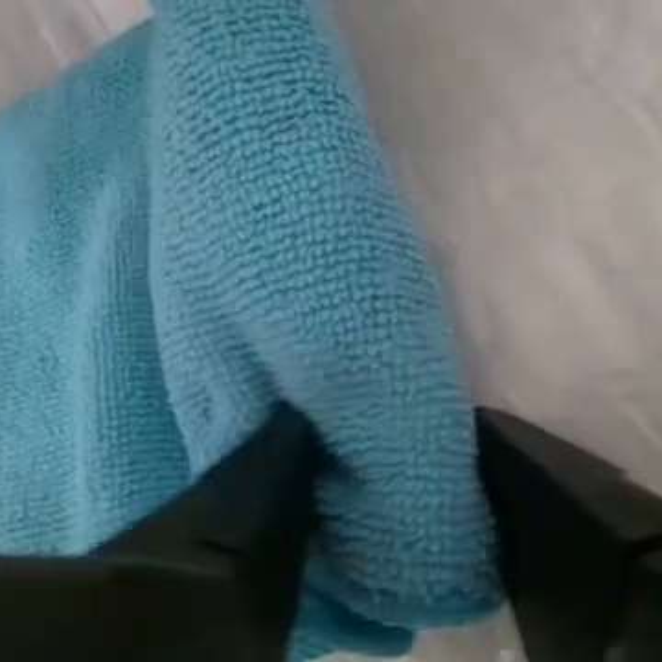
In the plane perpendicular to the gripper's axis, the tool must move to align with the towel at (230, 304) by 29 mm to the left and 26 mm up.
